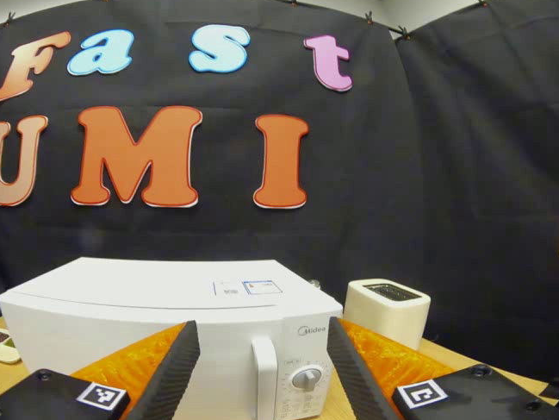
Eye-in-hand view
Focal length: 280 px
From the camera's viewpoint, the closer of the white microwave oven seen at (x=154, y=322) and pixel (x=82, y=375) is pixel (x=82, y=375).
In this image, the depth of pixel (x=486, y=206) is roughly 73 centimeters.
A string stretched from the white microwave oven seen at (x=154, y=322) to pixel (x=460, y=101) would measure 117 centimeters.
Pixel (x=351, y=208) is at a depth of 86 centimeters.
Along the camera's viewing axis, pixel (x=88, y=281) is 29 centimeters out.
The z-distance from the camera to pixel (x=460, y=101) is 82 centimeters.
